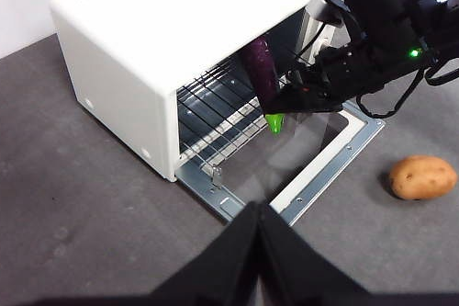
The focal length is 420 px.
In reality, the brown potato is 2.4 inches wide.
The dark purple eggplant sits 21.6 inches from the camera.
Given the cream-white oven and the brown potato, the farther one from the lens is the brown potato.
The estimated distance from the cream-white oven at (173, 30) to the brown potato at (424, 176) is 15.2 inches.
